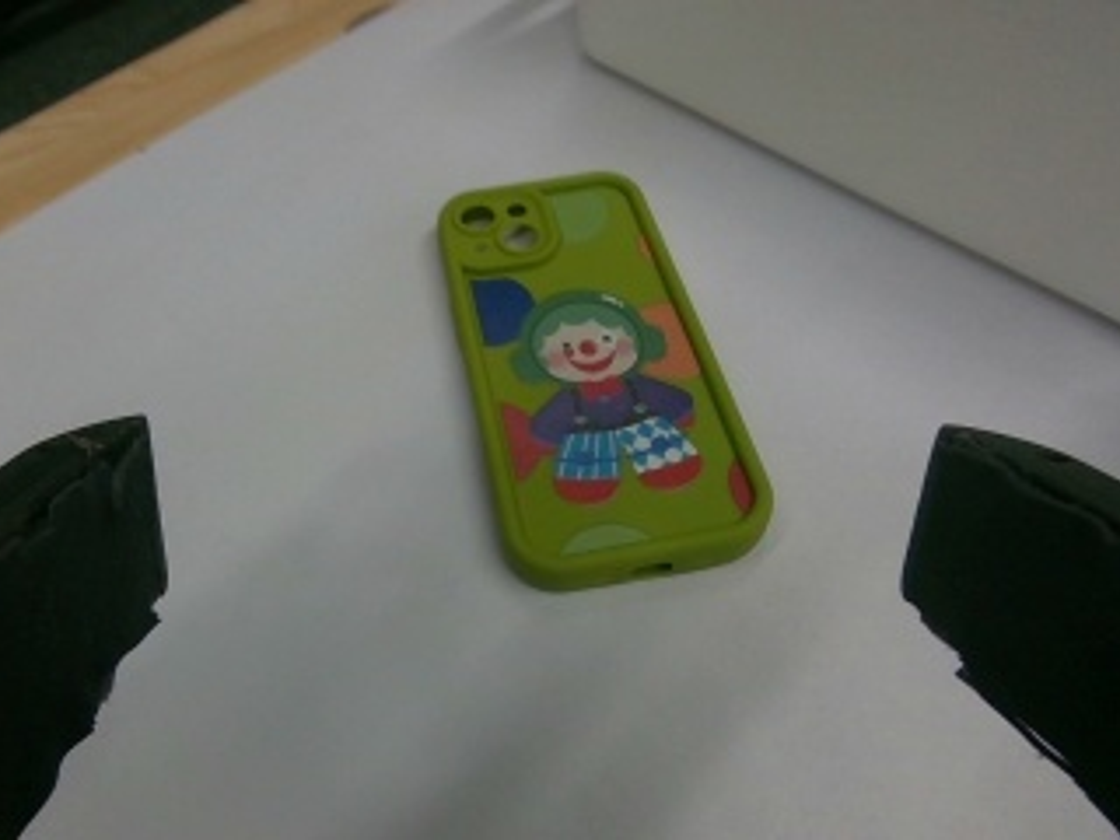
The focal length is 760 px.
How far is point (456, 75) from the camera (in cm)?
33.8
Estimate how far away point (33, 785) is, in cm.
6.7
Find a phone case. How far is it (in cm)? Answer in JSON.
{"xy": [624, 463], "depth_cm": 21.6}
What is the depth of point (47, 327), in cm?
27.3
